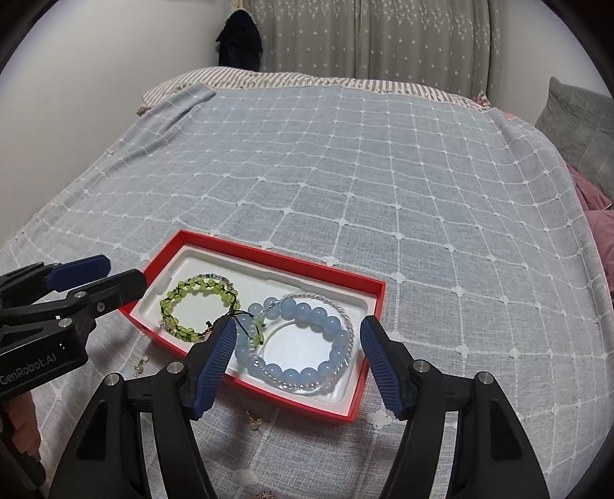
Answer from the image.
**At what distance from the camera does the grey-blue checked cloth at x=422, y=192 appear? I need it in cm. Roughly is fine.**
37 centimetres

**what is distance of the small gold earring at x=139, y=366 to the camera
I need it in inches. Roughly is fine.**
6 inches

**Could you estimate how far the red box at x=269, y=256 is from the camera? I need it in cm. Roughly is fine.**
18 centimetres

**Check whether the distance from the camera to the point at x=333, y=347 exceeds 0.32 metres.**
Nope

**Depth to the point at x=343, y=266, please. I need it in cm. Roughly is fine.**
25 centimetres

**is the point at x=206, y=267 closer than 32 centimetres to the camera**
Yep

